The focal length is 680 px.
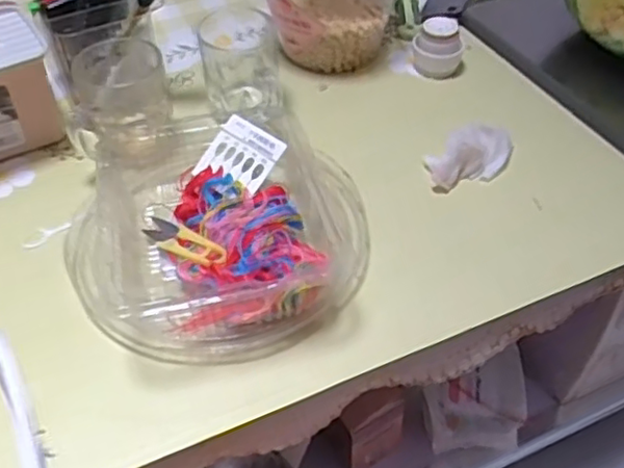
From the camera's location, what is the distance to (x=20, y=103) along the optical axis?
0.626 m

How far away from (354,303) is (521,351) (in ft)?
1.301

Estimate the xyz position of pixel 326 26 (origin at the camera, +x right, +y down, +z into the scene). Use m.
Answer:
(0.014, -0.207, 0.676)

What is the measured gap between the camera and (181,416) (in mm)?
460

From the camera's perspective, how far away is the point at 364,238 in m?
0.563

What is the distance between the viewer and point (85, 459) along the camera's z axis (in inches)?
16.91

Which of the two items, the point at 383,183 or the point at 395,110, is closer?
the point at 383,183

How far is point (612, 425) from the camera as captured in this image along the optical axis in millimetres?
965

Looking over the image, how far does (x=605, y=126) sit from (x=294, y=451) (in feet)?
1.416

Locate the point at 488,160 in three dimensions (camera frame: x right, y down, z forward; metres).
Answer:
(0.159, -0.066, 0.608)

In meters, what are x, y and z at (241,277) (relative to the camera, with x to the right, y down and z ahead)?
(-0.051, 0.031, 0.491)

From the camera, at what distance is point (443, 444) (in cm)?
76.2

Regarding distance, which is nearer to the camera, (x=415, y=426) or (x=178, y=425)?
(x=178, y=425)

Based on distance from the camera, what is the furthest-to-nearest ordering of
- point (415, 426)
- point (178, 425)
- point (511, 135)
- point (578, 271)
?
point (415, 426) → point (511, 135) → point (578, 271) → point (178, 425)

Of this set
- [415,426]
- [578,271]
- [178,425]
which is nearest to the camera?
[178,425]

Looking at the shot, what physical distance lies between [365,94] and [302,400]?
348 mm

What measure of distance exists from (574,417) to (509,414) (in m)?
0.116

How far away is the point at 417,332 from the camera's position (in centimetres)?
51.4

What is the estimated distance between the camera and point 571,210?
1.908 ft

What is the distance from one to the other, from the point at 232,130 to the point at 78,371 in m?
0.235

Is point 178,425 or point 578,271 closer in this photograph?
point 178,425

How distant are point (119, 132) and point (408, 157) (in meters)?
0.258

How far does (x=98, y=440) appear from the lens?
1.445 ft
